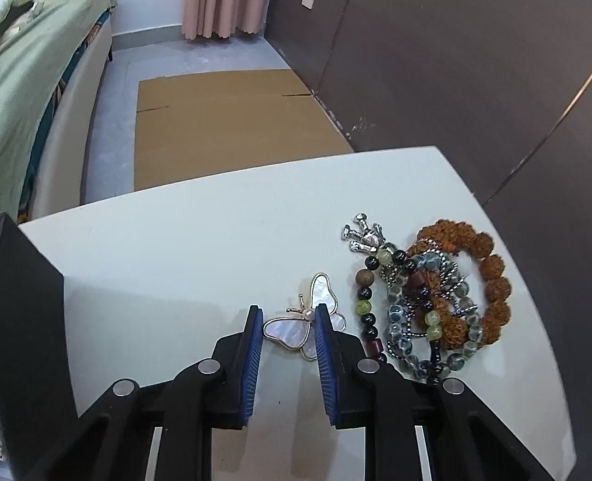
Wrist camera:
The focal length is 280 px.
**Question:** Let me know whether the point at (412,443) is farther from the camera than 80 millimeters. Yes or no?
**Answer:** no

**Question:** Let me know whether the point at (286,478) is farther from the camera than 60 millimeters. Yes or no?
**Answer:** yes

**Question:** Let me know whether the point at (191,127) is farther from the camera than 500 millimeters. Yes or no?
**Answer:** yes

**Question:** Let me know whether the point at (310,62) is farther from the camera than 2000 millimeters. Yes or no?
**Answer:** no

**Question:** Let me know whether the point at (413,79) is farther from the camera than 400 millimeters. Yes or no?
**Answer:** yes

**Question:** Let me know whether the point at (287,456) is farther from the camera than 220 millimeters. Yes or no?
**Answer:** no

